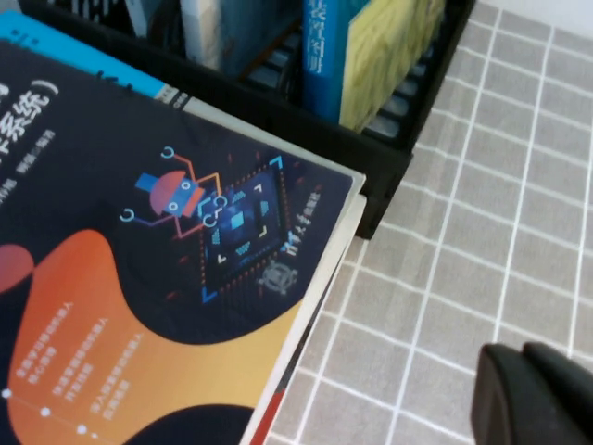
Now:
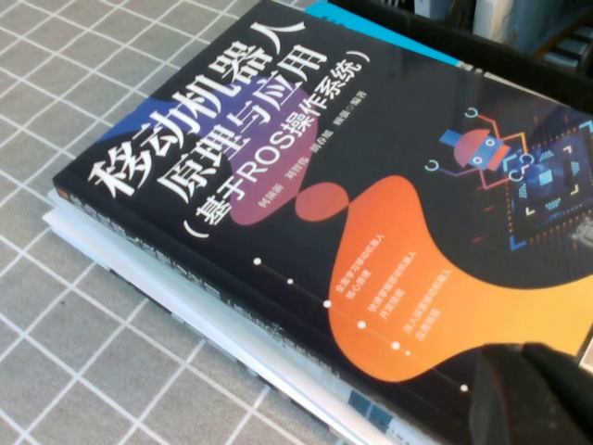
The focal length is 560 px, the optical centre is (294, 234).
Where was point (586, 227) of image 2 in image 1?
[272, 270]
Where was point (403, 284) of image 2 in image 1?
[92, 357]
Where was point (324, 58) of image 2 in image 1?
[6, 90]
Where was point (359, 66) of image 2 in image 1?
[46, 99]
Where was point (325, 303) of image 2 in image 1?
[4, 393]
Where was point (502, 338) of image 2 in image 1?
[190, 400]
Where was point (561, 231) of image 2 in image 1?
[249, 277]
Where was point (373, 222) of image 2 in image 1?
[61, 289]
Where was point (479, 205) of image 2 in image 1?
[173, 256]
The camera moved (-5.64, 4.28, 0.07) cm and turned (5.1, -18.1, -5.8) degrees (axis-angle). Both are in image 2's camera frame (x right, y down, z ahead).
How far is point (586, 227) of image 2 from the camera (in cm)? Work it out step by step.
Same point in image 1: (272, 270)
Lens distortion: small
Without the rotation = (272, 270) rotated by (-5.1, 18.1, 5.8) degrees = (447, 330)
Shift in x = 447 − 586 = -139 px
Pixels from centre = 447 − 294 = 153 px
Depth = (focal length × move right − pixels from centre × move ahead) ÷ shift = (560 × (-5.64) − 153 × 0.07) ÷ (-139) = (-3158.4 − 10.71) ÷ (-139) = -3169.11 ÷ (-139) = 22.8 cm
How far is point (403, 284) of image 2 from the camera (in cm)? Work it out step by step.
Same point in image 1: (92, 357)
Lens distortion: small
Without the rotation = (92, 357) rotated by (-5.1, 18.1, 5.8) degrees = (261, 390)
Shift in x = 261 − 403 = -142 px
Pixels from centre = 261 − 294 = -33 px
Depth = (focal length × move right − pixels from centre × move ahead) ÷ shift = (560 × (-5.64) − (-33) × 0.07) ÷ (-142) = (-3158.4 − (-2.31)) ÷ (-142) = -3156.09 ÷ (-142) = 22.2 cm
